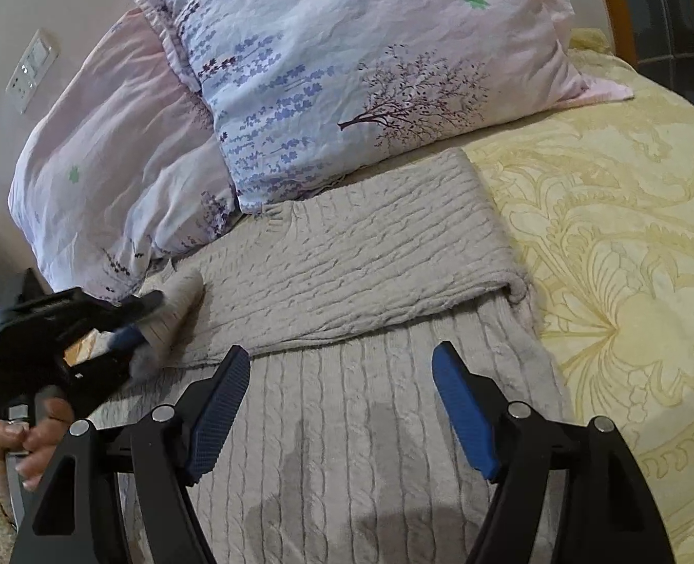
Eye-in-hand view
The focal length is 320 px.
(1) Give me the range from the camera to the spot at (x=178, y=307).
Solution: around 25.5 cm
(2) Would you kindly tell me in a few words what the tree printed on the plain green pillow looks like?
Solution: The pillow is pale pink and blue, not plain green; its tree is dark reddish with spreading branches.
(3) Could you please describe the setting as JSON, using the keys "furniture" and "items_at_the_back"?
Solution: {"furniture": "bed", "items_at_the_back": "pillows"}
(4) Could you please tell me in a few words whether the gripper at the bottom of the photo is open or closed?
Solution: It is open.
